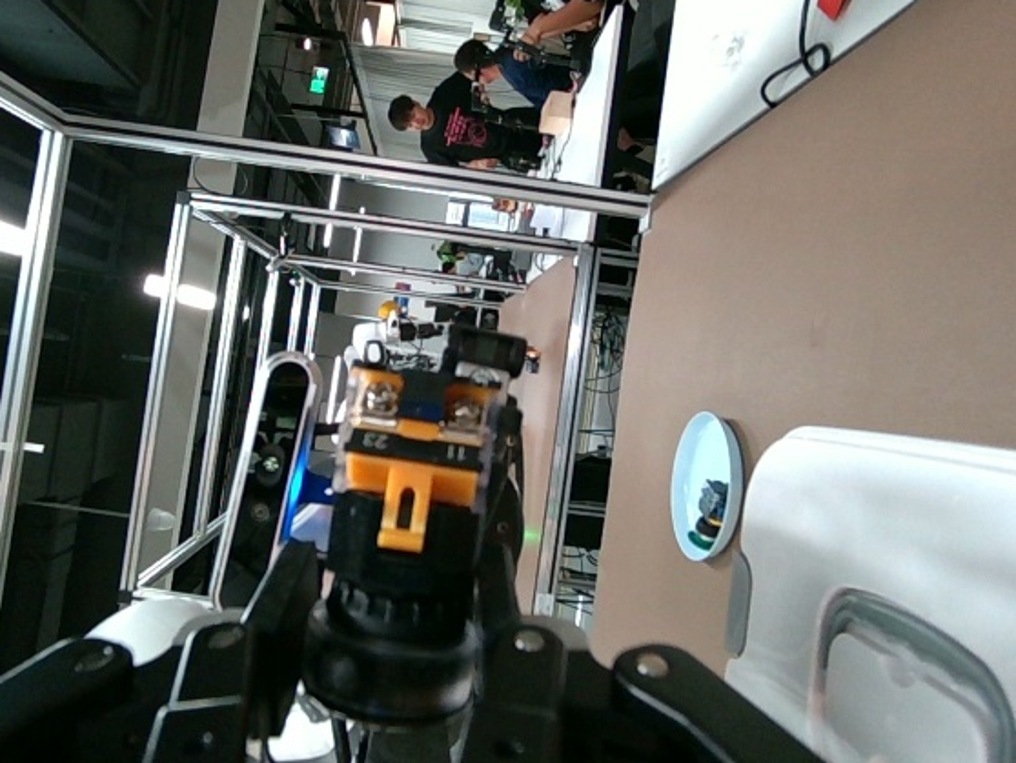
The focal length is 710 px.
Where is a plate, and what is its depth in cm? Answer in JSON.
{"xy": [709, 461], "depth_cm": 86.8}
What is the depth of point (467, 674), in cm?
13.2
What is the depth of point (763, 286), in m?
0.83
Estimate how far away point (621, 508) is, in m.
1.28
